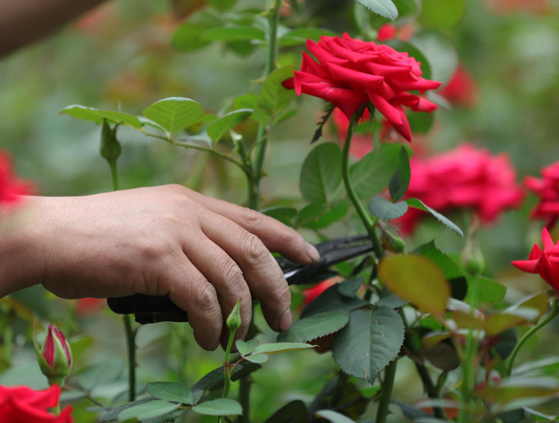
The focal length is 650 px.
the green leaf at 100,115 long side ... 6 centimetres.
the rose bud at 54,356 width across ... 2 centimetres.
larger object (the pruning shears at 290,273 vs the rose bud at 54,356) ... The pruning shears.
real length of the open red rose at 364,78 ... 9 centimetres.
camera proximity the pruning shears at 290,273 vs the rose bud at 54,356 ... The rose bud.
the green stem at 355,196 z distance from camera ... 46 centimetres.
